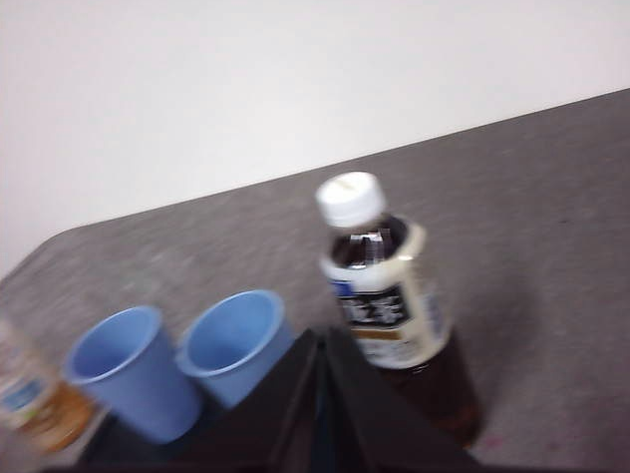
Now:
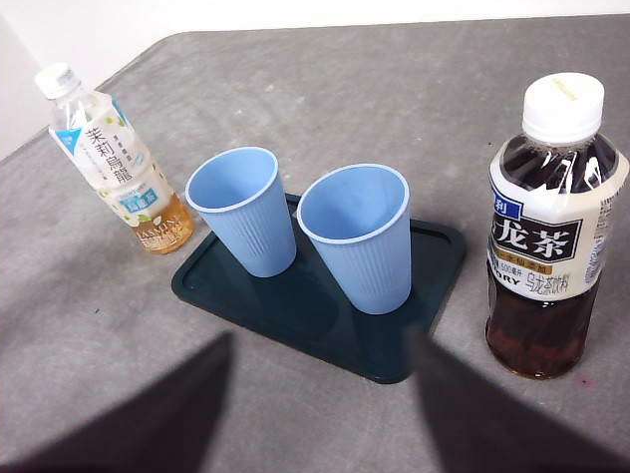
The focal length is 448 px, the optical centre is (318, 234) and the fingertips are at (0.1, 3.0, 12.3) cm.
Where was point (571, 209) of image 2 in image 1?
[387, 274]
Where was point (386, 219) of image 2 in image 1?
[266, 333]
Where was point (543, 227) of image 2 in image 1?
[375, 296]
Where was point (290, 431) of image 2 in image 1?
out of view
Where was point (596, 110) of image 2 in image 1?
[371, 193]
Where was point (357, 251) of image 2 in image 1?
[244, 373]
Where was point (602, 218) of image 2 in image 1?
[416, 276]
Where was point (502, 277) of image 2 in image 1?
[371, 357]
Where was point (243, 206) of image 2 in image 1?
[130, 363]
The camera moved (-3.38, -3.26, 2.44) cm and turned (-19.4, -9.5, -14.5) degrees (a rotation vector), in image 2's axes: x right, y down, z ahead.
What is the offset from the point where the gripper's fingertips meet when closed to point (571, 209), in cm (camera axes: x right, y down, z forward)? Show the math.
Match in image 1: (387, 274)
Lens distortion: small
Corrected for the turn = (387, 274) rotated by (19.4, 9.5, 14.5) degrees = (475, 147)
Disparity in x = 475 - 571 = -96 px
Pixels from centre = 475 - 318 = 157 px
Depth = (focal length · move right - pixels from centre · move ahead) / disparity = (448 · (-3.38) - 157 · 2.44) / (-96) = (-1514.24 - 383.08) / (-96) = -1897.32 / (-96) = 19.8 cm
Right of the camera = (x - centre x) · depth / focal length = (571 - 318) · 19.8 / 448 = 11.2 cm
Down from the camera = (y - centre y) · depth / focal length = (209 - 234) · 19.8 / 448 = -1.1 cm
Offset = (right, down, depth) - fingertips = (11.2, -1.1, 19.8) - (0.1, 3.0, 12.3) = (11.1, -4.1, 7.5) cm
Between the fingers? no
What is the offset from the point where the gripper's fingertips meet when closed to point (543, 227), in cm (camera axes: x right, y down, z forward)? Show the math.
Match in image 1: (375, 296)
Lens distortion: small
Corrected for the turn = (375, 296) rotated by (19.4, 9.5, 14.5) degrees = (455, 166)
Disparity in x = 455 - 543 = -88 px
Pixels from centre = 455 - 318 = 137 px
Depth = (focal length · move right - pixels from centre · move ahead) / disparity = (448 · (-3.38) - 137 · 2.44) / (-88) = (-1514.24 - 334.28) / (-88) = -1848.52 / (-88) = 21.0 cm
Right of the camera = (x - centre x) · depth / focal length = (543 - 318) · 21.0 / 448 = 10.5 cm
Down from the camera = (y - centre y) · depth / focal length = (227 - 234) · 21.0 / 448 = -0.3 cm
Offset = (right, down, depth) - fingertips = (10.5, -0.3, 21.0) - (0.1, 3.0, 12.3) = (10.4, -3.3, 8.7) cm
Between the fingers? no
